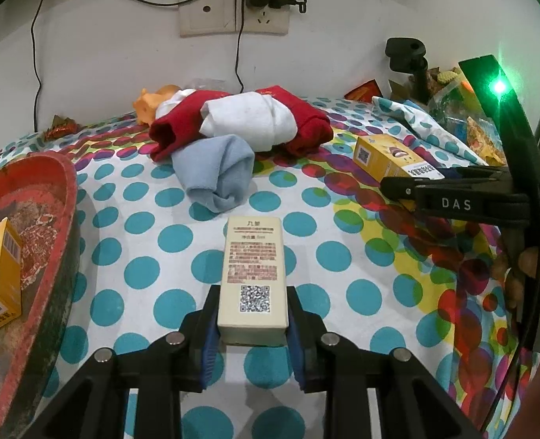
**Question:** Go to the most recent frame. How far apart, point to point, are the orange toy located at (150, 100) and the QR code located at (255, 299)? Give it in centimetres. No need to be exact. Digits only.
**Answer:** 28

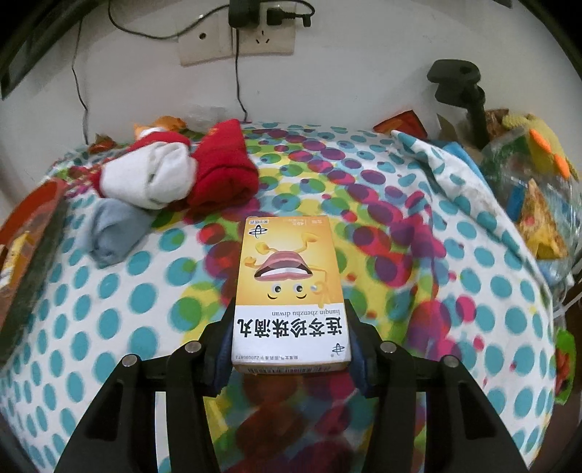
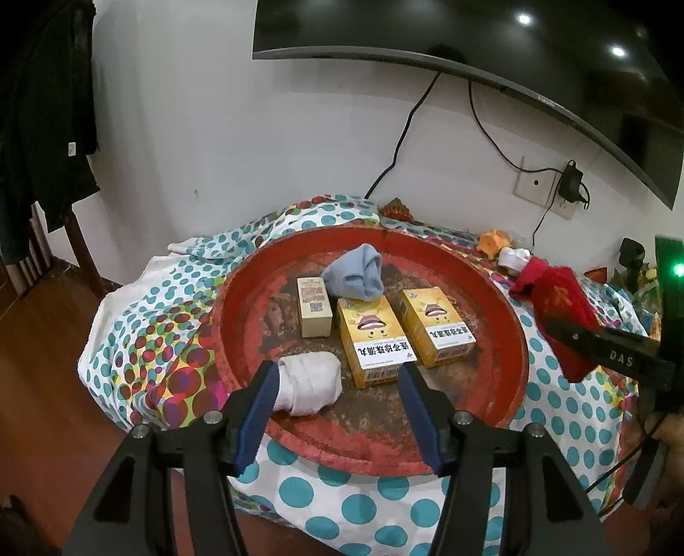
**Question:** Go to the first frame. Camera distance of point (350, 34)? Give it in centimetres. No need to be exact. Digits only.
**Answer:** 32

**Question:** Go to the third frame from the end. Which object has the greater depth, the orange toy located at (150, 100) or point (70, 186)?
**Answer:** orange toy located at (150, 100)

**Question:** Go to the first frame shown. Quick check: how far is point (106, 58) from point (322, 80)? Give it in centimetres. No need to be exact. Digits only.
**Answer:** 37

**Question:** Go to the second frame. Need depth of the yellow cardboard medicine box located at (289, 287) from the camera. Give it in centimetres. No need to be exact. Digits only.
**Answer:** 10

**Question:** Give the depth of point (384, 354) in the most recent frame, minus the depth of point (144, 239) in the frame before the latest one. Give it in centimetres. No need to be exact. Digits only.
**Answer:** 5

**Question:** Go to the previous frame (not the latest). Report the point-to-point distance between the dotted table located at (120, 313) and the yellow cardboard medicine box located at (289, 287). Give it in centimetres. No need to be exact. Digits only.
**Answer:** 13

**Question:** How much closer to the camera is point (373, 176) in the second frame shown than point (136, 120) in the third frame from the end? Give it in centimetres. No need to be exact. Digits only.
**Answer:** 8

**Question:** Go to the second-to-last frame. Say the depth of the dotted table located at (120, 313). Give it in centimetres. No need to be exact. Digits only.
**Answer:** 12

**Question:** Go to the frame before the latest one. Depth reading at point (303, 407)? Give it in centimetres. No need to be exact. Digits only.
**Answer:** 9

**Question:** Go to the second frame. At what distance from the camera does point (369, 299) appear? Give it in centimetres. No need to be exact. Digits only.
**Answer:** 13

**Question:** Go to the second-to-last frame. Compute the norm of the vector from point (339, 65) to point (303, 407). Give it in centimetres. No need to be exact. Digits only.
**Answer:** 37

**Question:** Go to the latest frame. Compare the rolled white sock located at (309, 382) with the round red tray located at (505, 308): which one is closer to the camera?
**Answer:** rolled white sock

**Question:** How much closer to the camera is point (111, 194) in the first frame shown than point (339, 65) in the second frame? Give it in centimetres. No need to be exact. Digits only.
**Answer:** 5

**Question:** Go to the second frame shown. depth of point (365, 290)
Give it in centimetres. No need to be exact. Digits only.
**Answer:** 14

